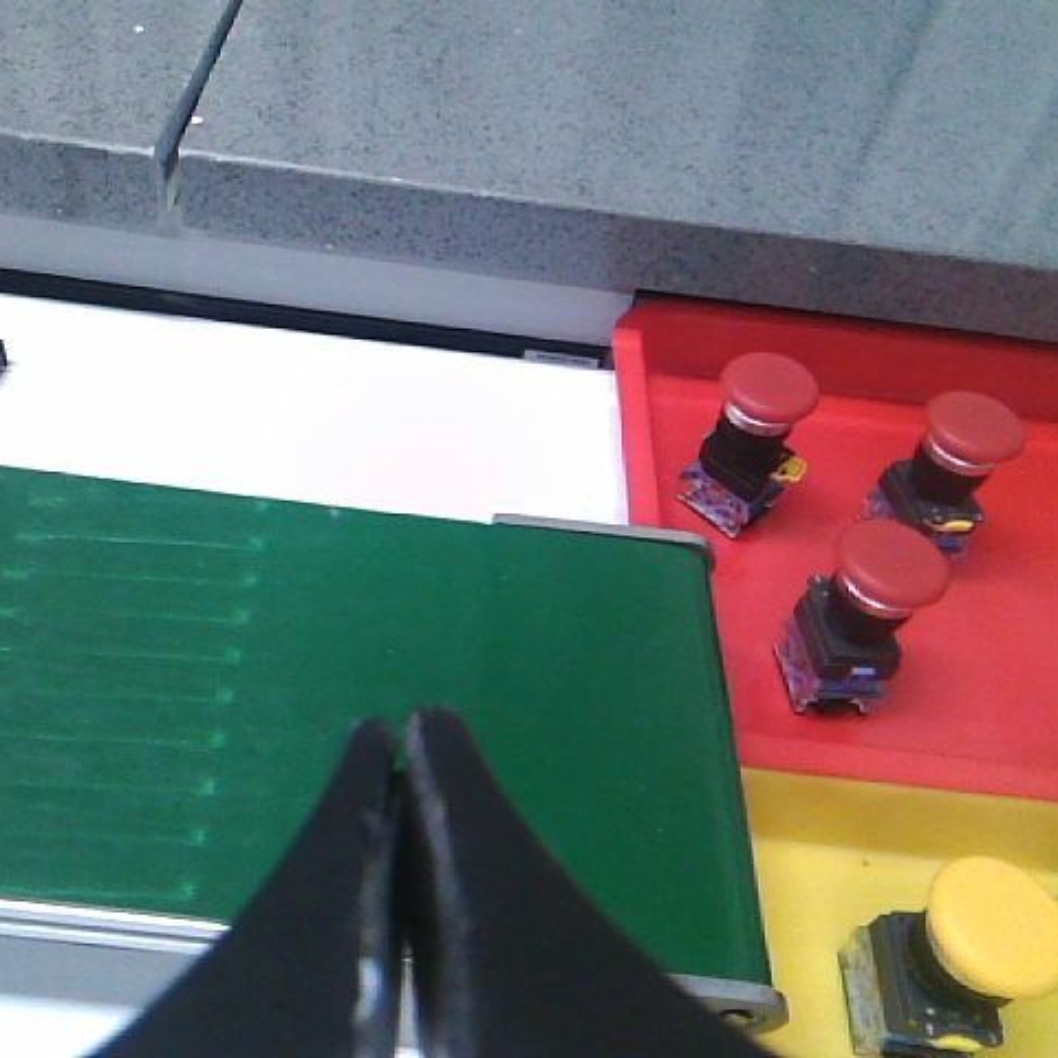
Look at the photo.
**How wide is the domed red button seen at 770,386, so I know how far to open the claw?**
Around 37 millimetres across.

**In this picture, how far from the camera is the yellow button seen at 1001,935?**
About 288 millimetres.

